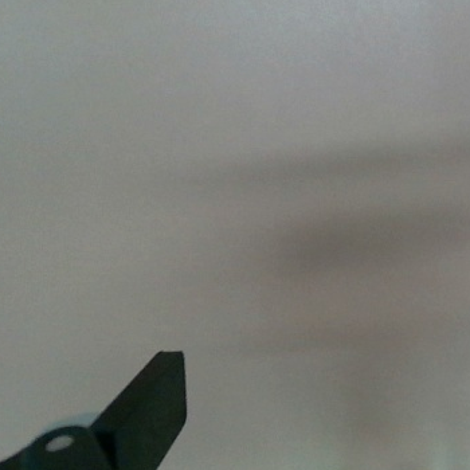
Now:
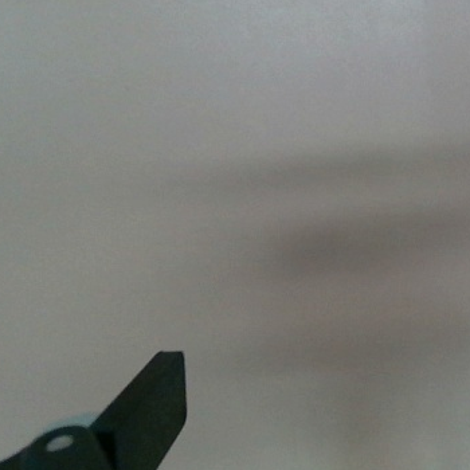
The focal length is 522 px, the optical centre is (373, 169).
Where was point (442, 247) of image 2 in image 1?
[448, 225]
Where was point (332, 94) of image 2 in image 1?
[335, 69]
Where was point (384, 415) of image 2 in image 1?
[390, 395]
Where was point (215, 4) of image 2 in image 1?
out of view
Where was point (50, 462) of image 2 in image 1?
on the gripper
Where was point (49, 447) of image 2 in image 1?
on the gripper
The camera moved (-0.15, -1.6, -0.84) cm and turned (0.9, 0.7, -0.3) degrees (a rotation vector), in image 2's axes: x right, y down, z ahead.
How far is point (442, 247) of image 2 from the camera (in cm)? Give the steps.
Match in image 1: (448, 225)
Lens distortion: small
With the camera's turn undone = (448, 225) rotated by (-0.9, -0.7, 0.3) degrees = (441, 234)
Disparity in y = 234 - 247 = -13 px
Pixels from centre = 234 - 169 = 65 px
Depth = (focal length · move down - pixels from centre · move ahead) / disparity = (522 · (-1.6) - 65 · (-0.84)) / (-13) = (-835.2 - (-54.6)) / (-13) = -780.6 / (-13) = 60.0 cm
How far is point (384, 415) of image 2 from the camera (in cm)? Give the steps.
Match in image 1: (390, 395)
Lens distortion: small
With the camera's turn undone = (390, 395) rotated by (-0.9, -0.7, 0.3) degrees = (383, 405)
Disparity in y = 405 - 415 = -10 px
Pixels from centre = 405 - 169 = 236 px
Depth = (focal length · move down - pixels from centre · move ahead) / disparity = (522 · (-1.6) - 236 · (-0.84)) / (-10) = (-835.2 - (-198.24)) / (-10) = -636.96 / (-10) = 63.7 cm
